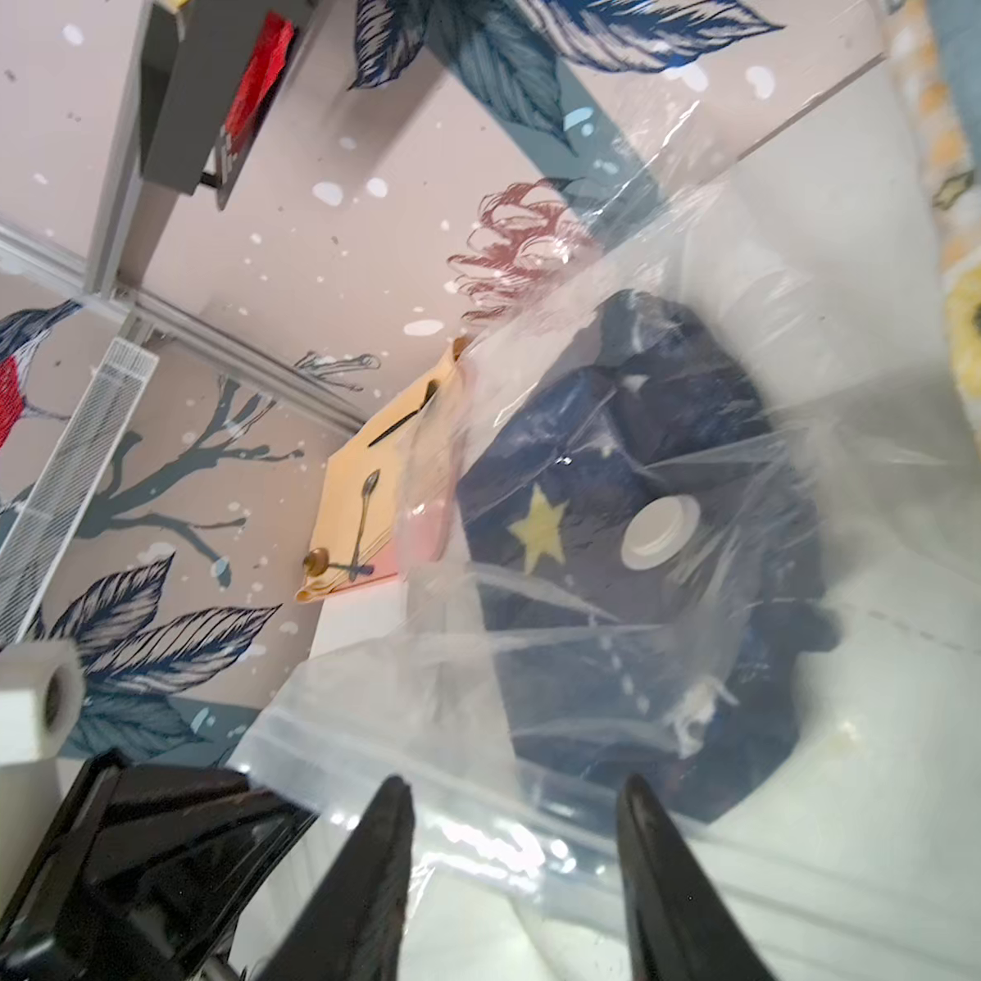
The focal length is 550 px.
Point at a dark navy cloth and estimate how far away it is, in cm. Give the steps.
Location: (640, 421)
Edge pixels: (594, 319), (708, 819)
Apparent size = √((708 - 594)² + (819 - 319)²) = 513 px
True size ≈ 33.5 cm
Depth = focal length · true size / apparent size = 550 · 33.5 / 513 = 35.9 cm
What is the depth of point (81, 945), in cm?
18.0
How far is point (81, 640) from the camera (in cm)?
68.6
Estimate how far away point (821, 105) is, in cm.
42.4
